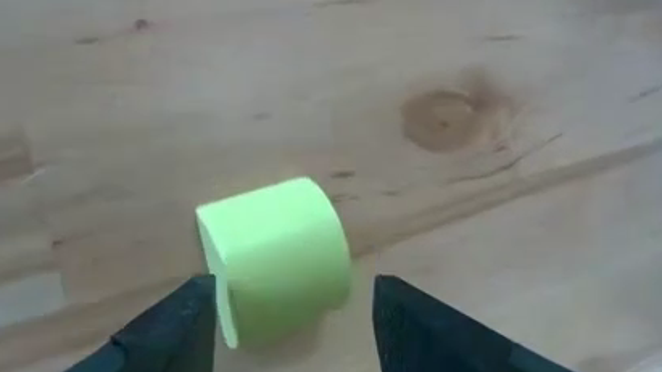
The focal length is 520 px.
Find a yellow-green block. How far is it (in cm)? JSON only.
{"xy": [276, 248], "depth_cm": 11.1}
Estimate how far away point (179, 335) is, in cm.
7.6
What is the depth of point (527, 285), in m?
0.170
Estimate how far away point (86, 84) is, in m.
0.107
